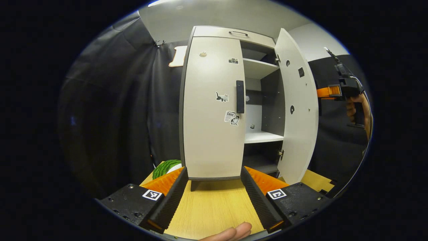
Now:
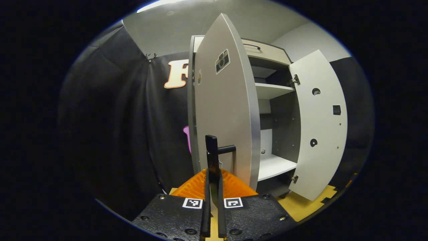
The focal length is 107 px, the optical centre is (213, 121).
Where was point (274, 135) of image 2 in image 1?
[263, 111]
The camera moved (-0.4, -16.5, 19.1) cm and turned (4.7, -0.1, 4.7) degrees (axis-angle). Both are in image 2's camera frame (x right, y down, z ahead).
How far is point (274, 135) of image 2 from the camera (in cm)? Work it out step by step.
Match in image 1: (263, 111)
Lens distortion: too large to triangulate
Estimated depth ≈ 64.4 cm
